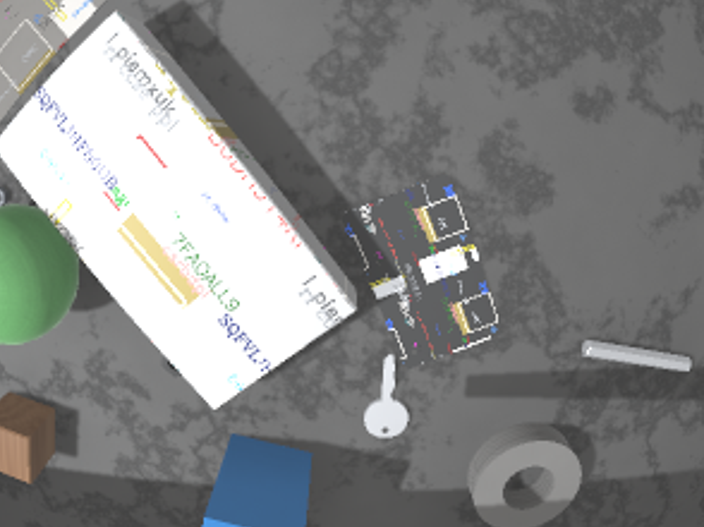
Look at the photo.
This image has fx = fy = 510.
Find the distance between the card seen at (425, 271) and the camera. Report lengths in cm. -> Depth: 24.5 cm.
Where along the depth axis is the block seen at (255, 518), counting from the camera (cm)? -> Close to 20.6 cm.
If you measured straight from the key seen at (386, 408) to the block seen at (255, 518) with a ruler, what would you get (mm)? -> I get 91 mm.
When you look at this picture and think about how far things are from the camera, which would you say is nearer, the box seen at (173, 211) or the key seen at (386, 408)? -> The box is closer.
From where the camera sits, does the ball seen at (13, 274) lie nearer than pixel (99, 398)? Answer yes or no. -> yes
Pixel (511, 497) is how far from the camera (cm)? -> Pixel (511, 497) sits about 27.1 cm away.
